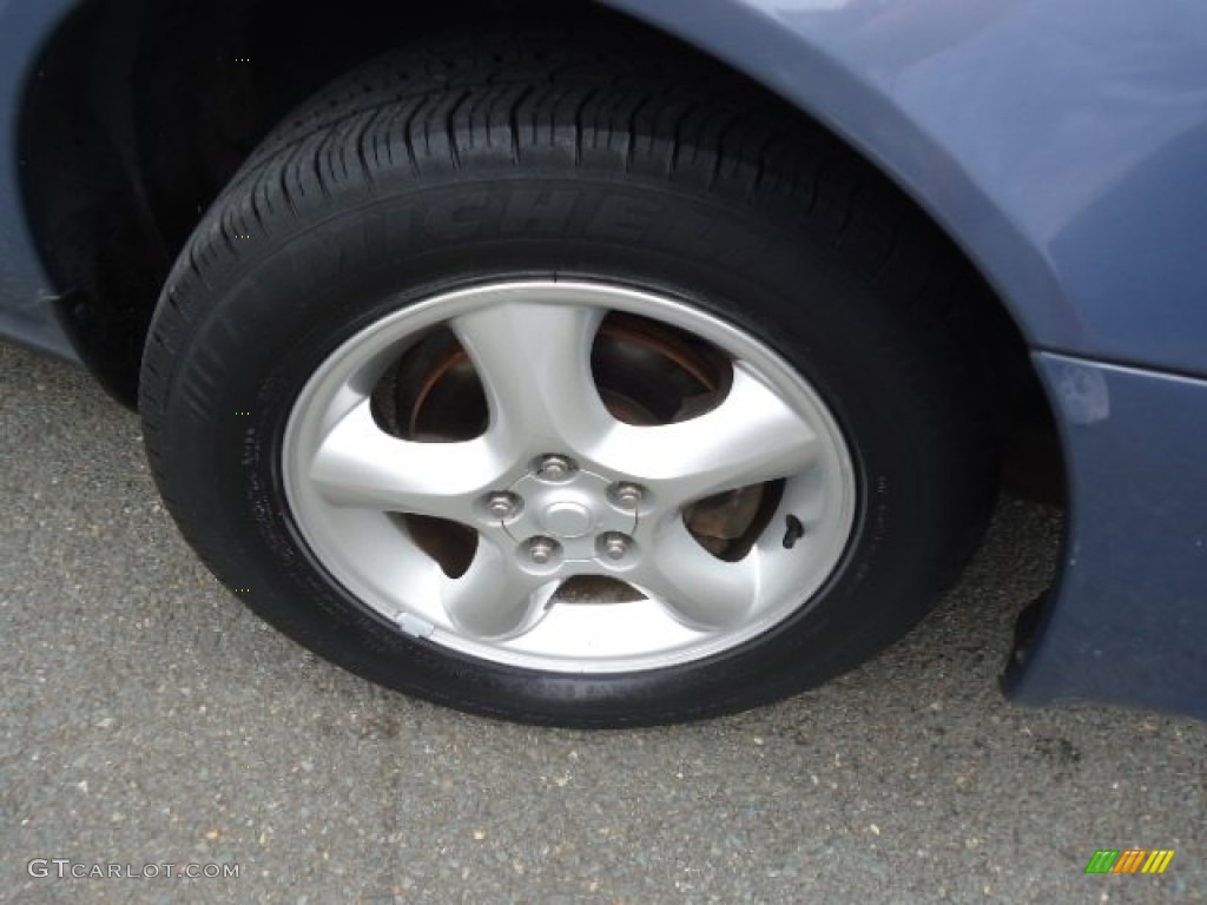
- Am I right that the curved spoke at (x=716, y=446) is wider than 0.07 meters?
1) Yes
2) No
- 1) Yes
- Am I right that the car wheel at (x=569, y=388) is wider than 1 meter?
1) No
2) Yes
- 1) No
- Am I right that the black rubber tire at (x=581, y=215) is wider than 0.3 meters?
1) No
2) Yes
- 2) Yes
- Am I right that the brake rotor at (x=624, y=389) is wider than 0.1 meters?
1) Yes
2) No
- 1) Yes
